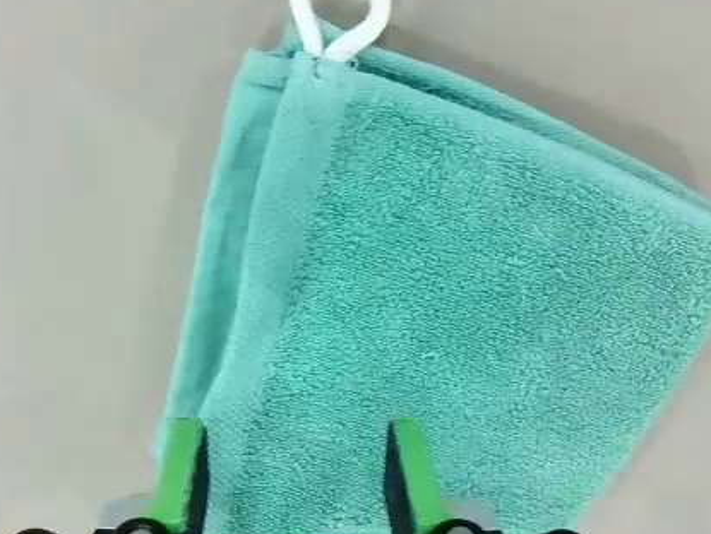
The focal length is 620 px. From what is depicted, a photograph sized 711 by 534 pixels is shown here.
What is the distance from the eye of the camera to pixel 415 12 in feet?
0.58

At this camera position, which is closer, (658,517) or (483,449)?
(483,449)

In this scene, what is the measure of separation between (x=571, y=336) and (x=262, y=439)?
109 millimetres

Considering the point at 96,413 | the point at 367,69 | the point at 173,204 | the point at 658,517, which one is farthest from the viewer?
the point at 658,517

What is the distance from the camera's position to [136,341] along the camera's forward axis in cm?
22.7

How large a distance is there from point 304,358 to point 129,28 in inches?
4.77

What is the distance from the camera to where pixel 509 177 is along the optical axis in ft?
0.57

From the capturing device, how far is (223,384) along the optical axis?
201 mm

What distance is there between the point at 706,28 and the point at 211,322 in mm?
196

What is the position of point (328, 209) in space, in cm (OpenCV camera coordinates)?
(-0.8, -1.7, 18.0)

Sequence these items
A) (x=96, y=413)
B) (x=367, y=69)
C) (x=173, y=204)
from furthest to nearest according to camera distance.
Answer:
1. (x=96, y=413)
2. (x=173, y=204)
3. (x=367, y=69)

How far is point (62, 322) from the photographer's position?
0.23 metres

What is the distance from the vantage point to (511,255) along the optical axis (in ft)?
0.60

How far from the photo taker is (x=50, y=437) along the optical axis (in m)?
0.25

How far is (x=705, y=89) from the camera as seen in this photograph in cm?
18.3

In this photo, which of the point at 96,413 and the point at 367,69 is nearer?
the point at 367,69

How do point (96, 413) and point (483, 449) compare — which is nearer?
point (483, 449)

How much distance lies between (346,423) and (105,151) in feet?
0.41

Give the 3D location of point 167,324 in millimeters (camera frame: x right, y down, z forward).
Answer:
(-70, 21, 223)

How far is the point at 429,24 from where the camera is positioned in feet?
0.59

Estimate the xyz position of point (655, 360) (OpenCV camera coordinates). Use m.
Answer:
(0.104, 0.032, 0.196)

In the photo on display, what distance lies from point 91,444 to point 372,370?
0.14 metres
